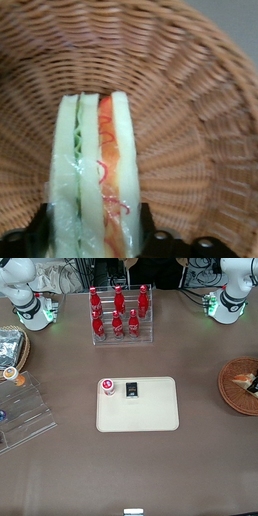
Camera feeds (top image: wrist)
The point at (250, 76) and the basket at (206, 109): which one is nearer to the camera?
The point at (250, 76).
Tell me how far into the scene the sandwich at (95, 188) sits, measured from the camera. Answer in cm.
14.4 cm.
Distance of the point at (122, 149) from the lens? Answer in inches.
6.1 in.
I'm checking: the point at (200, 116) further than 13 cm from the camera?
Yes.
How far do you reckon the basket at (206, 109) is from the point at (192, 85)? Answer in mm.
22 mm.
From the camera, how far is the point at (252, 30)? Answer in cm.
22.1 cm.
